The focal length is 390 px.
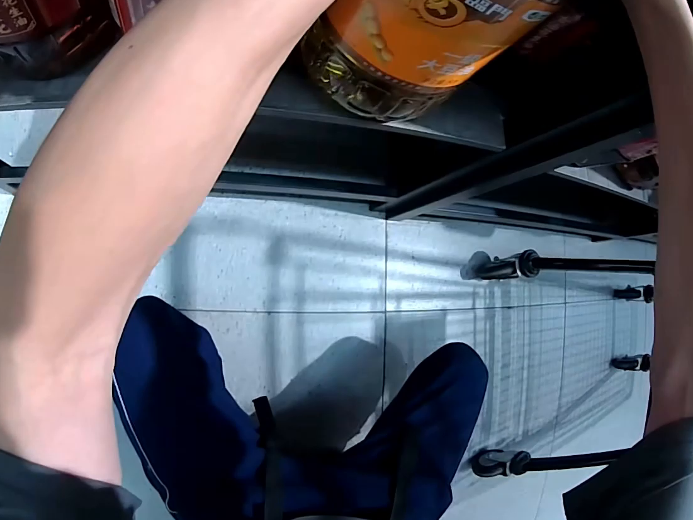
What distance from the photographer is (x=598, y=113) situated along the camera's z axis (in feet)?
0.98

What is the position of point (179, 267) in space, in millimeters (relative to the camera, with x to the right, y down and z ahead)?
(-309, 16, 670)

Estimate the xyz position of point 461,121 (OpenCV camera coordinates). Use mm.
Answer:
(128, -150, 391)

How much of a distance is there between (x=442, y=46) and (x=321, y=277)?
1.922ft

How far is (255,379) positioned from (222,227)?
0.30m

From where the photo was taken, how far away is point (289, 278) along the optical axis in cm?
74.6

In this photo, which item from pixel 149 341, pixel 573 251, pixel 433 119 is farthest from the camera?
pixel 573 251

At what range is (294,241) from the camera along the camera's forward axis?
0.75m

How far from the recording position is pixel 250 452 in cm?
44.4

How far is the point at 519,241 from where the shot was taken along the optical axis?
981 mm

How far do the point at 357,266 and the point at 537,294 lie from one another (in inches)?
21.34

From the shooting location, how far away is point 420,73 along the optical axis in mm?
254

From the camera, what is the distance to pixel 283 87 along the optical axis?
328 mm

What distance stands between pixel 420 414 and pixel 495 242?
0.55 m

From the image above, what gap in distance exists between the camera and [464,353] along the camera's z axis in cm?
60.5

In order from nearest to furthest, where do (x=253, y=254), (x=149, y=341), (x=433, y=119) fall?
(x=433, y=119)
(x=149, y=341)
(x=253, y=254)

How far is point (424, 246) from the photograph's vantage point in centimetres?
86.0

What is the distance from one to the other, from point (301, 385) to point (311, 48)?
620 millimetres

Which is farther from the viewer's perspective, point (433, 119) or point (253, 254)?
point (253, 254)

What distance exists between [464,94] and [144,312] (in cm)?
46.7

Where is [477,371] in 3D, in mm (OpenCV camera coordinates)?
(217, 184, 596)

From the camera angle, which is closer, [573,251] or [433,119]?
[433,119]
